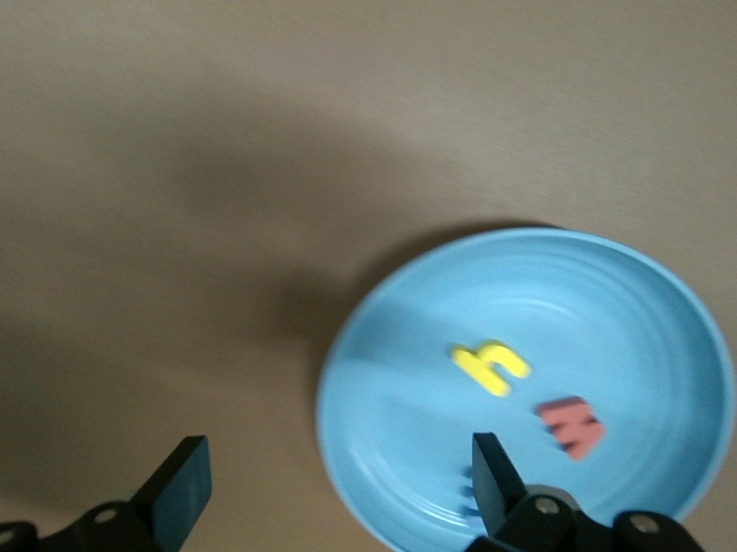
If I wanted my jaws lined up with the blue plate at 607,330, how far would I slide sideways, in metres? 0.130 to the right
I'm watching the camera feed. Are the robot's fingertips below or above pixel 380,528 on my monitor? above
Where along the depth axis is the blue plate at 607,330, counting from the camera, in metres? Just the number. 0.222
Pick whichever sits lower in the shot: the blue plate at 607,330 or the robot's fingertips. the robot's fingertips
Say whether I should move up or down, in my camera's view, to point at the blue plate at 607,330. up
